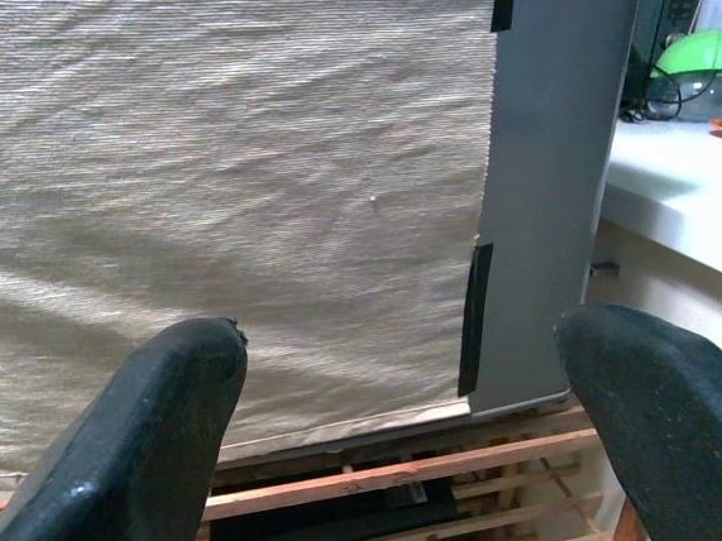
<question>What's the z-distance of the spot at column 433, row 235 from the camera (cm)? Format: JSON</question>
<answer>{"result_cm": 31.5}</answer>
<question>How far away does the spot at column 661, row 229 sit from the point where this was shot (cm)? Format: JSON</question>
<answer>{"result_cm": 43.0}</answer>
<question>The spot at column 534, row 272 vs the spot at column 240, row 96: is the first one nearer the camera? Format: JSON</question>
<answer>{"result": false}</answer>
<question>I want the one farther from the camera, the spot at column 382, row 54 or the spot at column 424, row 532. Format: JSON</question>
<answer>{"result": "spot at column 424, row 532"}</answer>
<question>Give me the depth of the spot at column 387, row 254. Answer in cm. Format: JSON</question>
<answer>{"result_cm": 31.4}</answer>
